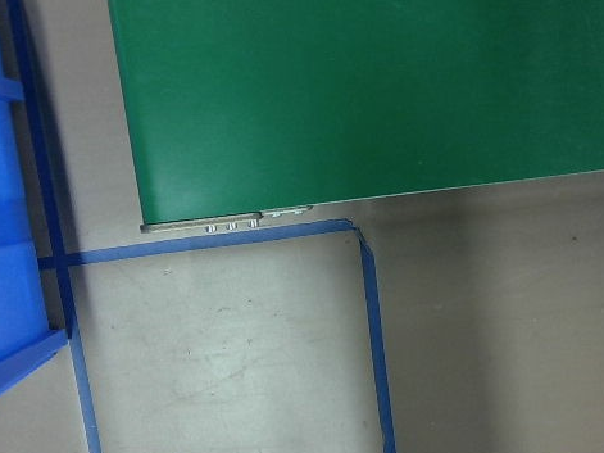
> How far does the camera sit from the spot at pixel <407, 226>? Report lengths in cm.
About 46 cm.
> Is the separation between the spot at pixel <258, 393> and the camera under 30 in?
Yes.
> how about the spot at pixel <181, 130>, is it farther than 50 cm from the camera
No.
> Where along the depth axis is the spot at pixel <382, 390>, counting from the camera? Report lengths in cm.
About 47 cm.
